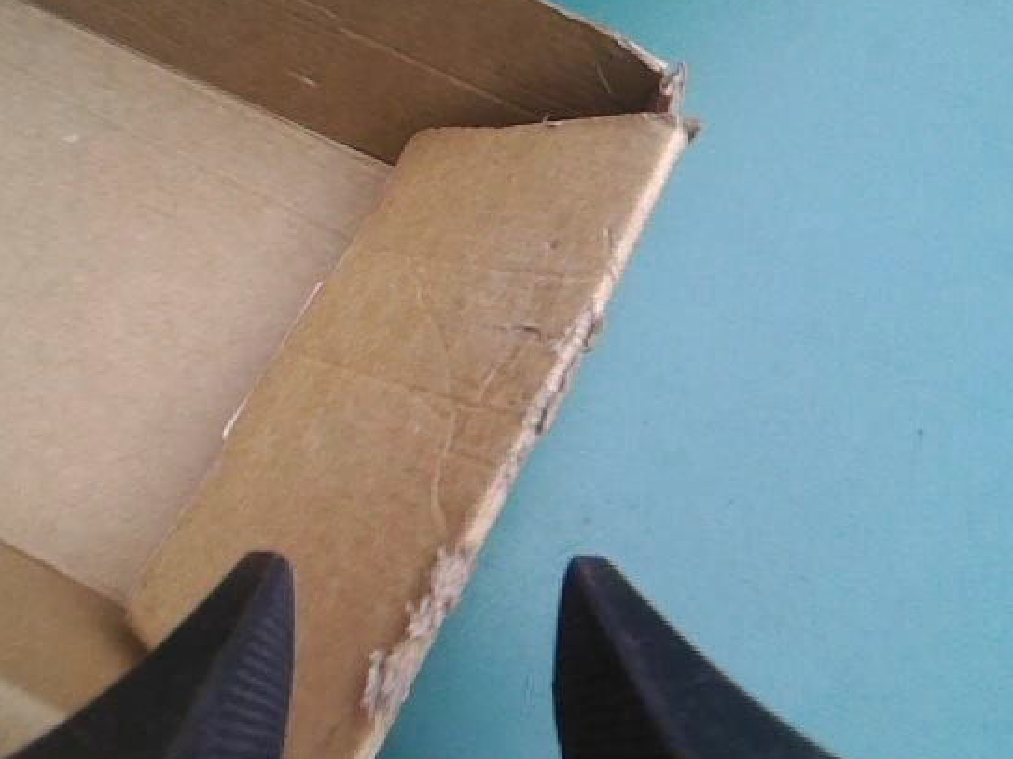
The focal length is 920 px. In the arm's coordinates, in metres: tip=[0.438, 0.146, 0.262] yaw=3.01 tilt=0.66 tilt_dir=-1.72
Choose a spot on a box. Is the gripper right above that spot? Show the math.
Box: at (215, 267)
Where the gripper would land: (413, 631)
Offset right in the image ≈ -0.065 m
Offset up in the image ≈ 0.116 m
Image right, in the arm's axes = (cos(yaw), sin(yaw)) = (cos(3.01), sin(3.01)) = (-0.991, 0.131)
Image up, in the arm's axes = (-sin(yaw), cos(yaw)) = (-0.131, -0.991)
Move = offset right × image right + offset up × image up = -0.065 × (-0.991, 0.131) + 0.116 × (-0.131, -0.991) = (0.049, -0.123) m
Target = tip + move = (0.438, 0.146) + (0.049, -0.123) = (0.487, 0.023) m
Length of the move = √(0.049² + (-0.123)²) = 0.132 m
Lined up (within 0.02 m)? 0.132 ≥ 0.02, so no
